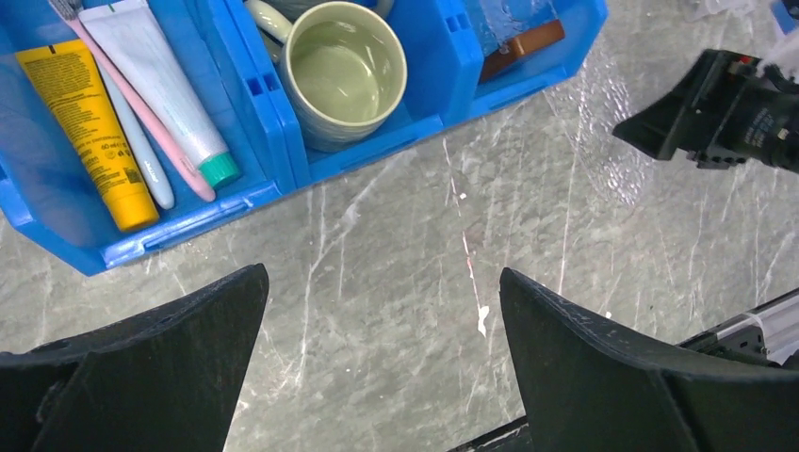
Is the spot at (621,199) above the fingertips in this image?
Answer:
Yes
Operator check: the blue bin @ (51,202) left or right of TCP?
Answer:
Left
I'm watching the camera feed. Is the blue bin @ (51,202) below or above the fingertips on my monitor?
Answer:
Above
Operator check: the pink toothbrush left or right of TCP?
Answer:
Left
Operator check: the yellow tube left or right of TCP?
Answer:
Left
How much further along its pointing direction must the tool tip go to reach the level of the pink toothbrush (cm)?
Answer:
16.3 cm
